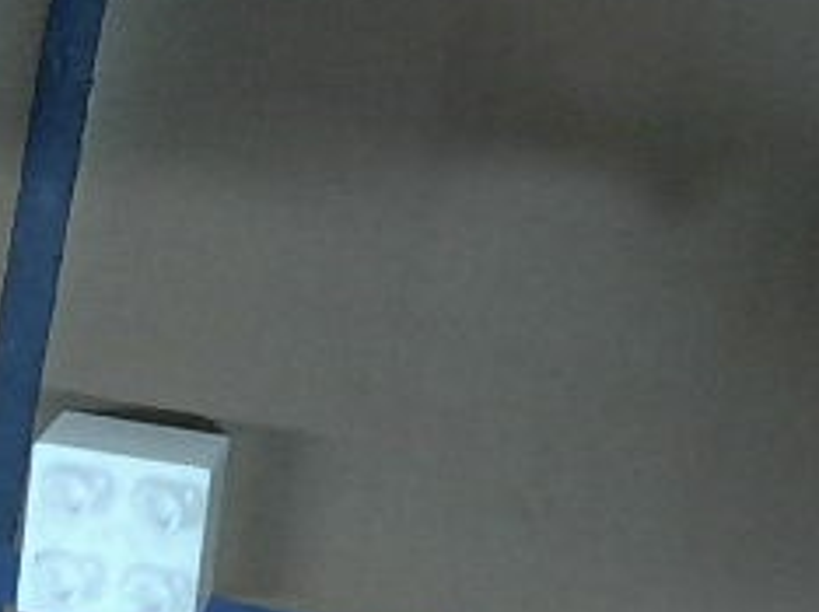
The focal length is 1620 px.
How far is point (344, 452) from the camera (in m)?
0.301
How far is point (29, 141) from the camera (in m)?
0.299
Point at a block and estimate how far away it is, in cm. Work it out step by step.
Location: (120, 508)
Endpoints: (24, 510), (215, 538)
Size in pixels = √((215 − 24)² + (538 − 510)²) = 193 px
Real size ≈ 3.4 cm
Depth = focal length × real size / size in pixels = 1620 × 3.4 / 193 = 28.5 cm
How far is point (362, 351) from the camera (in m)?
0.298
